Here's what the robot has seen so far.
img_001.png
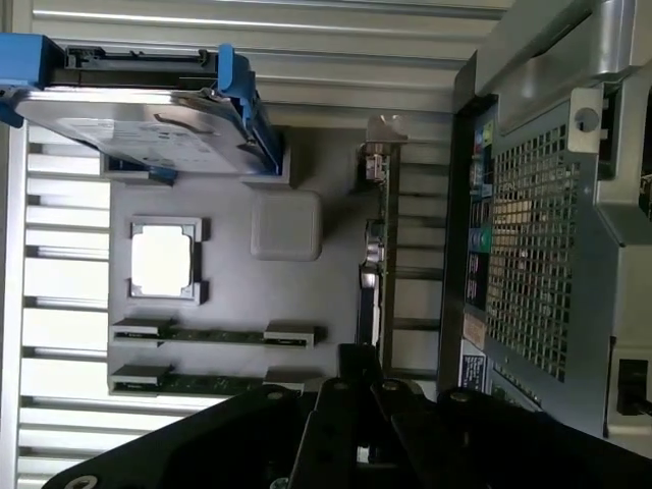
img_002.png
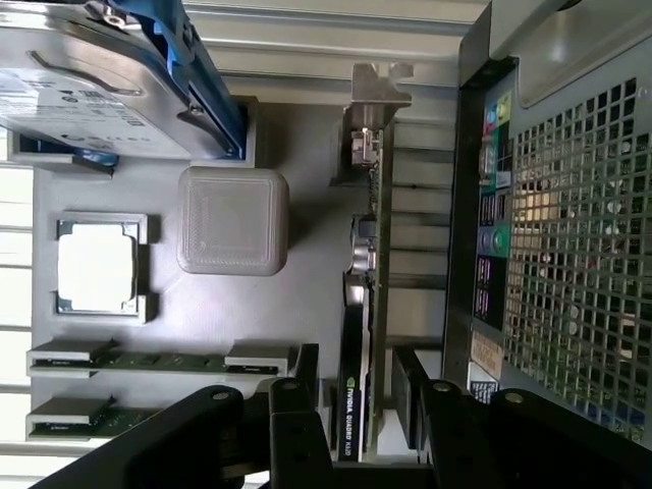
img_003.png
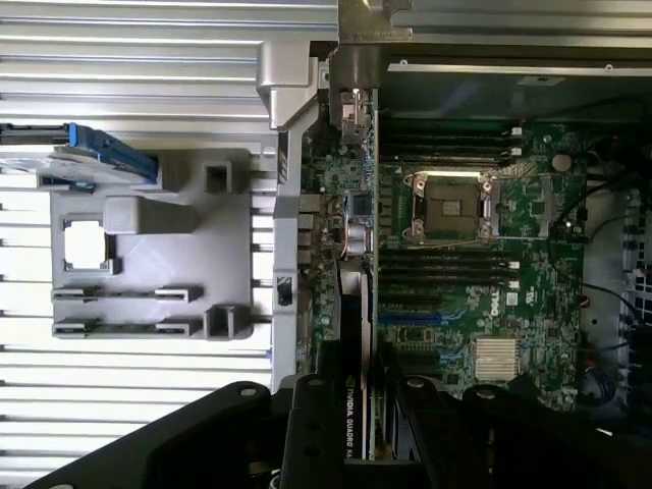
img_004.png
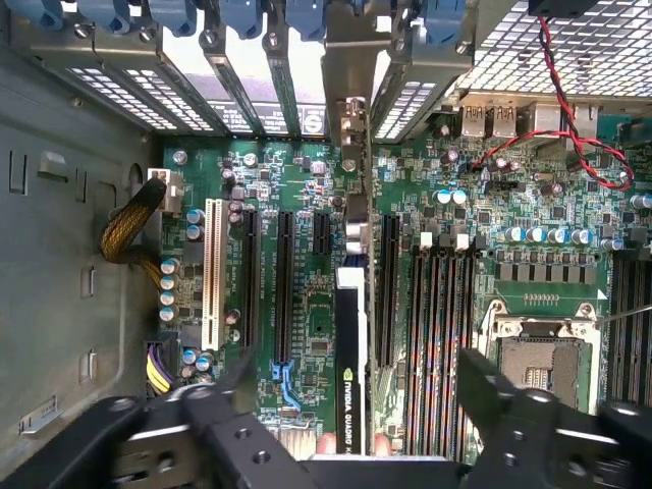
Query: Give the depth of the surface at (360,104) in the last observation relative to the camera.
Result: 0.169 m
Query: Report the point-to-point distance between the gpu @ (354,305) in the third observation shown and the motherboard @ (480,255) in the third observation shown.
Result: 0.310 m
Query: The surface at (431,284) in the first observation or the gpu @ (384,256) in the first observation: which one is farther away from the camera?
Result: The surface at (431,284) in the first observation
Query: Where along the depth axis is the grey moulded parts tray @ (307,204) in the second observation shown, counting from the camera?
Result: 0.247 m
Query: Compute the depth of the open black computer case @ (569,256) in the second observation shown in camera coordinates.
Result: 0.150 m
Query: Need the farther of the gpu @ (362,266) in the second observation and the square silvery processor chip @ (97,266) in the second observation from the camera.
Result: The square silvery processor chip
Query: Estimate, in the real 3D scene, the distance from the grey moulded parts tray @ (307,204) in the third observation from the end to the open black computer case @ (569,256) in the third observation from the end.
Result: 0.145 m
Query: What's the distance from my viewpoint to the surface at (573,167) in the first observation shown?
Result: 0.165 m
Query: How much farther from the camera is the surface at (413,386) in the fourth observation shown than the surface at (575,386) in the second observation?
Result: 0.100 m
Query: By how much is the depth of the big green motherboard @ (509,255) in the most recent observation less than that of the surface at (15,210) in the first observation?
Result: 0.070 m
